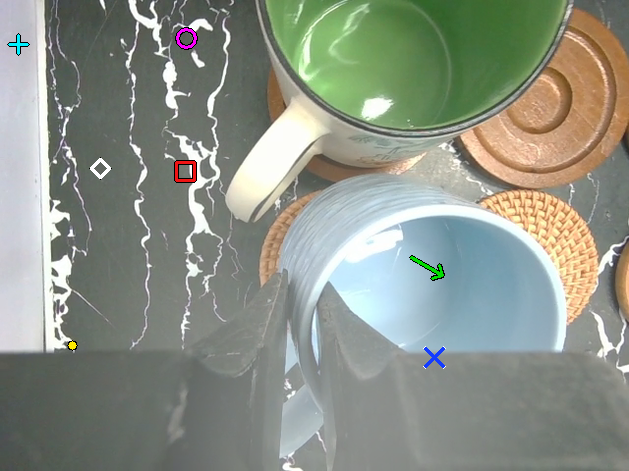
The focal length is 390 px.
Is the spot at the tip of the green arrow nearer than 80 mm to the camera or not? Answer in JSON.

{"result": false}

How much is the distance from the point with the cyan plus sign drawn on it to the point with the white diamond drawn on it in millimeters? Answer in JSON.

{"result_mm": 91}

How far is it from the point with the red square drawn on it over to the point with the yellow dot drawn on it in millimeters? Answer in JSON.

{"result_mm": 139}

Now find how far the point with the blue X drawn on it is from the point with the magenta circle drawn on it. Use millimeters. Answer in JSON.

{"result_mm": 261}

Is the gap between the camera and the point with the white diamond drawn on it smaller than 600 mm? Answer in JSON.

{"result": true}

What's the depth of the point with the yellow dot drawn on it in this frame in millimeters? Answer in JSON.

{"result_mm": 255}

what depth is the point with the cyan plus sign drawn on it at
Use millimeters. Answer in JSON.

{"result_mm": 238}

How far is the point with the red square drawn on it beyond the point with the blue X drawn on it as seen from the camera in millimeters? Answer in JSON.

{"result_mm": 212}

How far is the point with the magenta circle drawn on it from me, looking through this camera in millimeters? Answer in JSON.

{"result_mm": 239}

